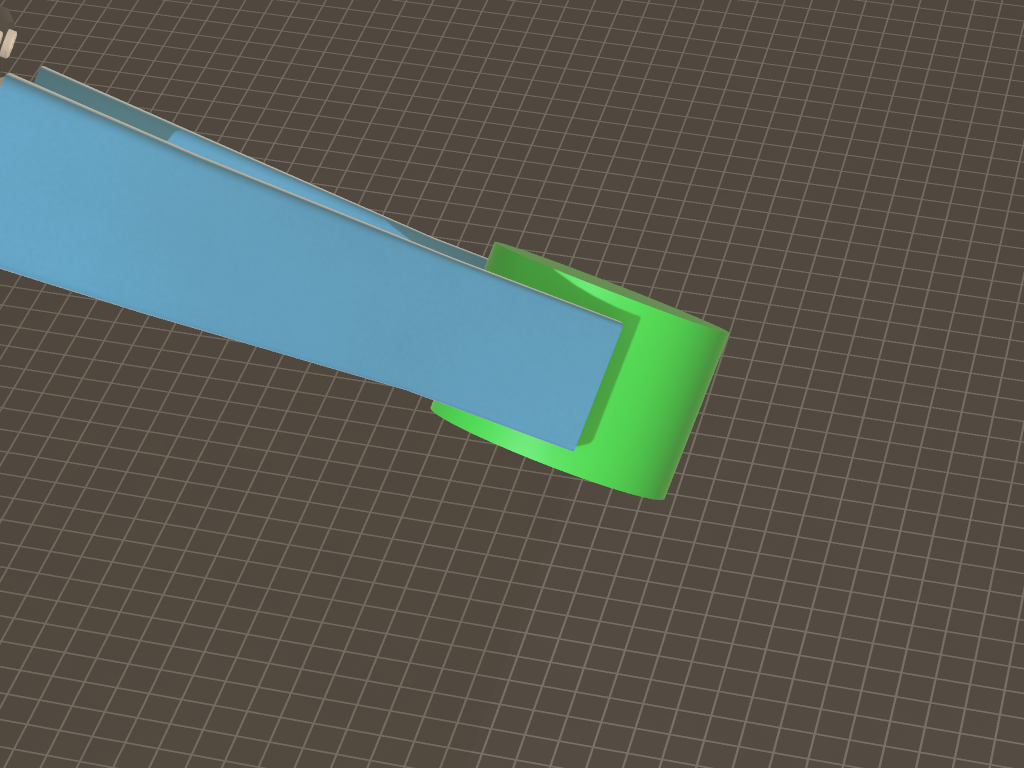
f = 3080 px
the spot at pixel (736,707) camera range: 1.7 metres
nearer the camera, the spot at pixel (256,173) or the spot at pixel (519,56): the spot at pixel (256,173)
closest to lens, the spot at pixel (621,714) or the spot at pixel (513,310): the spot at pixel (513,310)
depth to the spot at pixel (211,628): 1.8 metres
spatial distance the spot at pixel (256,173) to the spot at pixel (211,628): 1.3 metres
